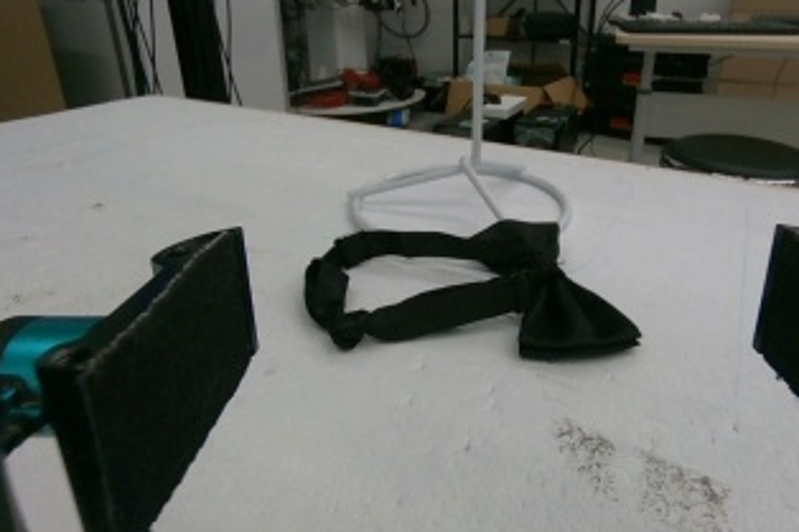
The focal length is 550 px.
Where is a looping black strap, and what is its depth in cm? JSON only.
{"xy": [573, 327], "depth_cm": 21.4}
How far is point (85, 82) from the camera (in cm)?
211.6
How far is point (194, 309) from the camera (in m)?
0.076
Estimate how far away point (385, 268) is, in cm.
27.7
